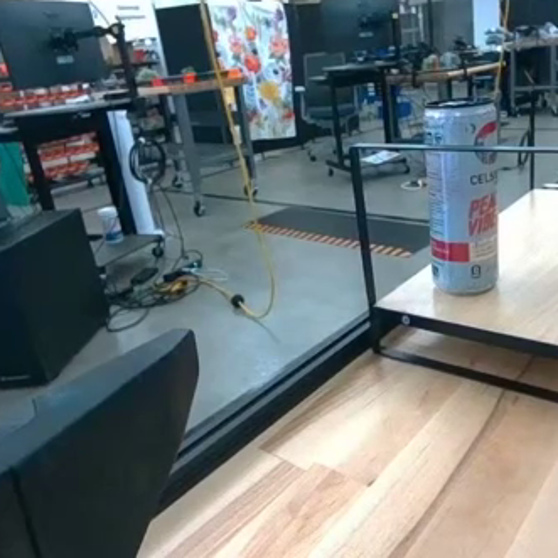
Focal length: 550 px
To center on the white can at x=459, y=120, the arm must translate right.
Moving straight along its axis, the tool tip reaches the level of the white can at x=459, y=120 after 0.324 meters.
